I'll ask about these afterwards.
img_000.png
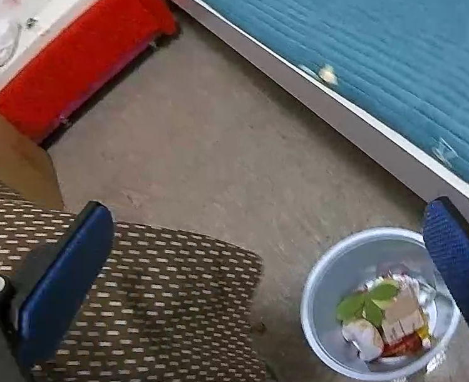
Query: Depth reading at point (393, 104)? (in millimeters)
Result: 491 millimeters.
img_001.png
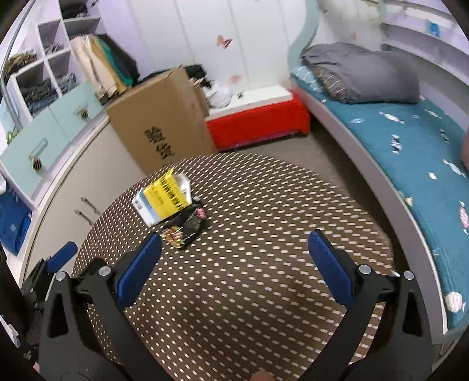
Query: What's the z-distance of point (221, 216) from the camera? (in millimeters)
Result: 266 millimeters.
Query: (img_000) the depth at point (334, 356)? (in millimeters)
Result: 585 millimeters.
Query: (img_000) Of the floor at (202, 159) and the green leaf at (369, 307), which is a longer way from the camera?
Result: The floor.
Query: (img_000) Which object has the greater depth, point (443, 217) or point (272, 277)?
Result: Point (272, 277).
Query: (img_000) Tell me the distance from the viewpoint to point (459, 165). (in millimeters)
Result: 421 millimeters.
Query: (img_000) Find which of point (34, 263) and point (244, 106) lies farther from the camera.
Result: Point (244, 106).
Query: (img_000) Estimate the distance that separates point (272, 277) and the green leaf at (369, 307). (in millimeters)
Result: 276 millimeters.
